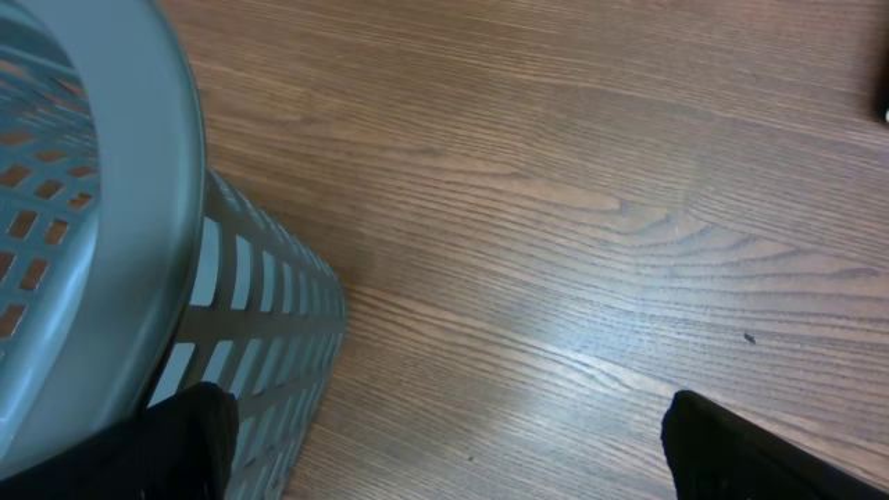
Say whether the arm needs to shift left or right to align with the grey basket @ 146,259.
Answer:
left
